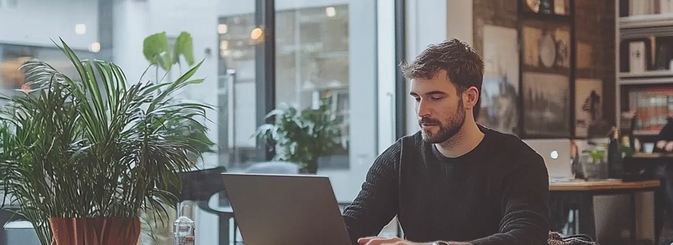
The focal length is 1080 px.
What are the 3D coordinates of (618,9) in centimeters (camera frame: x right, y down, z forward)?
(234, -94, 906)

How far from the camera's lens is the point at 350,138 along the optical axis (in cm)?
720

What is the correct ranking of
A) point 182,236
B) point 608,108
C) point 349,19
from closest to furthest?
1. point 182,236
2. point 349,19
3. point 608,108

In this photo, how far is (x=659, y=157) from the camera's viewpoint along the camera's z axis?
8430 mm

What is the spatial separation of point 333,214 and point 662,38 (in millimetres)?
7200

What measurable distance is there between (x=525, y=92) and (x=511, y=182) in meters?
5.08

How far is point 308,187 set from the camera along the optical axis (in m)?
2.38

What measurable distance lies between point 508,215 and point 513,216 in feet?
0.08

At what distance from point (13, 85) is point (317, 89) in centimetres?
220

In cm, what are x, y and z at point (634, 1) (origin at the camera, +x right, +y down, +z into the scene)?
(245, -100, 901)

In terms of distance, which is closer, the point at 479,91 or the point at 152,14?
the point at 479,91

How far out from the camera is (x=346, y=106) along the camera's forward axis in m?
7.20

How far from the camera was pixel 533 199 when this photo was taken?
2924 millimetres

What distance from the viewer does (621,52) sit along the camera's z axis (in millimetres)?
9057

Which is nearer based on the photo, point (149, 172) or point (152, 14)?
point (149, 172)

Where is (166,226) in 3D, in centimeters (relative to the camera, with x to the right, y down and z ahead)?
(-94, 57, 590)

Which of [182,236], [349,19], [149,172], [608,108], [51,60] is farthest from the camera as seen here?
[608,108]

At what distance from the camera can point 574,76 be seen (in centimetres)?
862

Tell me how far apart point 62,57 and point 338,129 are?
6.58 ft

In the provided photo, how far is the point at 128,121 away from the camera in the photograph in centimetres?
396

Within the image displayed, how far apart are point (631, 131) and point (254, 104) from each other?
3.91 m

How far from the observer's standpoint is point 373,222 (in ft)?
10.6
